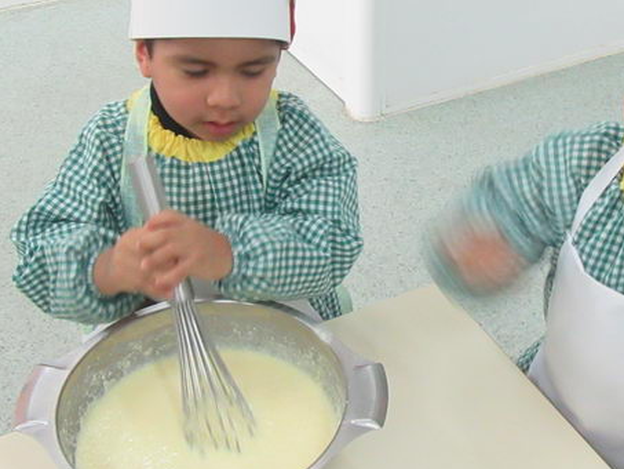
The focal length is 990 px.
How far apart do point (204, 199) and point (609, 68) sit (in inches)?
60.2

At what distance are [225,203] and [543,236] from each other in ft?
0.93

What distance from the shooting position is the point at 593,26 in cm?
216

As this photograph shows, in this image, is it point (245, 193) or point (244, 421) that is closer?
point (244, 421)

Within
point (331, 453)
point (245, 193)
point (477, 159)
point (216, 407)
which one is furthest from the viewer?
point (477, 159)

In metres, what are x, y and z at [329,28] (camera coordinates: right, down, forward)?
(0.04, -0.43, 2.03)

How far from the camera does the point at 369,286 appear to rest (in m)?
1.61

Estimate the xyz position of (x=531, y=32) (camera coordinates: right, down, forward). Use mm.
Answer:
(469, -432, 2078)

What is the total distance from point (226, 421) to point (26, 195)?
1.21 meters

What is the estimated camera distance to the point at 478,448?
73cm

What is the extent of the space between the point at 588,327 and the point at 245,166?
33 cm

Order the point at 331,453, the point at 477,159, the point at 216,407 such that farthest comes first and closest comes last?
the point at 477,159, the point at 216,407, the point at 331,453

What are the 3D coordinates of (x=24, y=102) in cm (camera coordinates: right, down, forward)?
(-59, -27, 209)

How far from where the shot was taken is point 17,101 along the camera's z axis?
210cm

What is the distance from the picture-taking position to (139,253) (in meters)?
0.72

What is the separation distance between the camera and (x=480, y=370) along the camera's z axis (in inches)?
31.2

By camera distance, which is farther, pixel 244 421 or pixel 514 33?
pixel 514 33

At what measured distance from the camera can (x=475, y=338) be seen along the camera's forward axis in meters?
0.82

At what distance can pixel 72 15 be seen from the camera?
2.43 metres

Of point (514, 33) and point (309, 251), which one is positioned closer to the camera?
point (309, 251)

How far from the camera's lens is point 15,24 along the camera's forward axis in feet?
7.87

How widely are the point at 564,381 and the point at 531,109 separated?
122 cm

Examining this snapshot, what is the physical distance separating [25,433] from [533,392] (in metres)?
0.37
